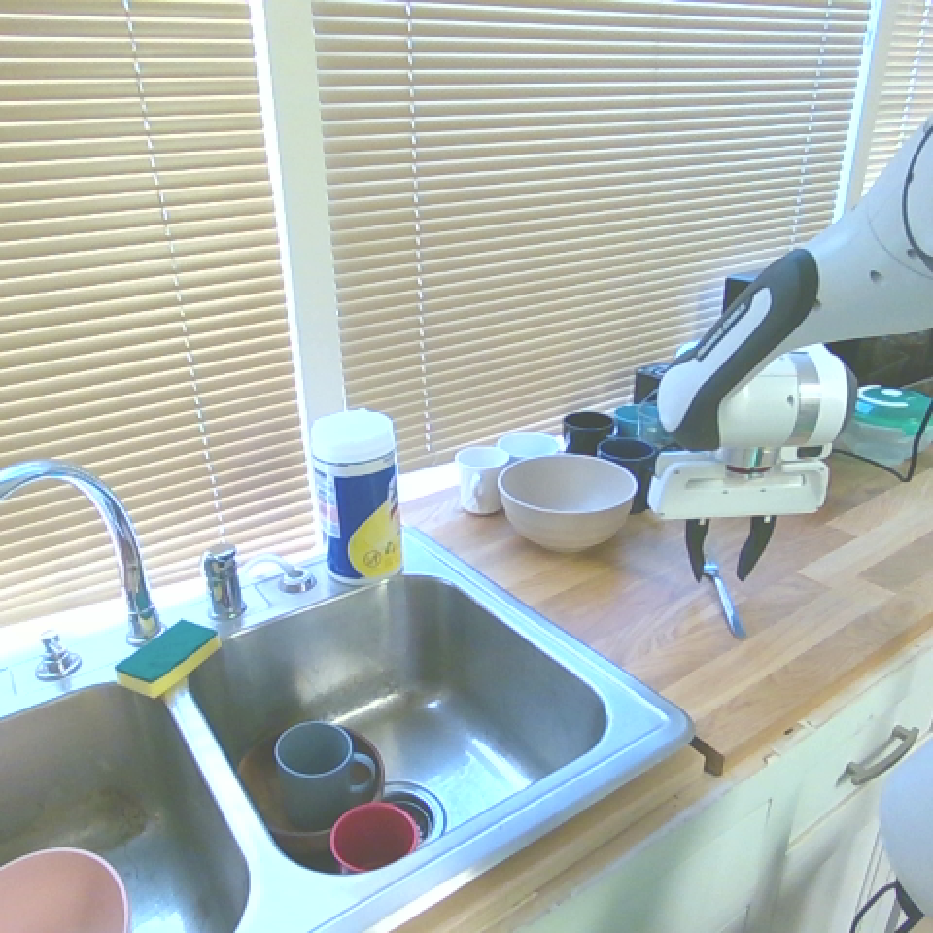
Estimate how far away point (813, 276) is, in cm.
56.5
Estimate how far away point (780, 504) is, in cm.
89.0
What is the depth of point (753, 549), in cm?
92.9
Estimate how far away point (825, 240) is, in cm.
56.7
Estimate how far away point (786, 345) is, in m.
0.61
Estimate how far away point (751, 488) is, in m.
0.88
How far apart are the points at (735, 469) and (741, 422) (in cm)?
15.9
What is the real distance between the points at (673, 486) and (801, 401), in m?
0.20
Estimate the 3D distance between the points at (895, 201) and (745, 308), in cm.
14.3
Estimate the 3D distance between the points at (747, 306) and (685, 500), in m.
0.31
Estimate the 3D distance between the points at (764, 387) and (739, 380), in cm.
6.9
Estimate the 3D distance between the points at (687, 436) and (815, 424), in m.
0.12
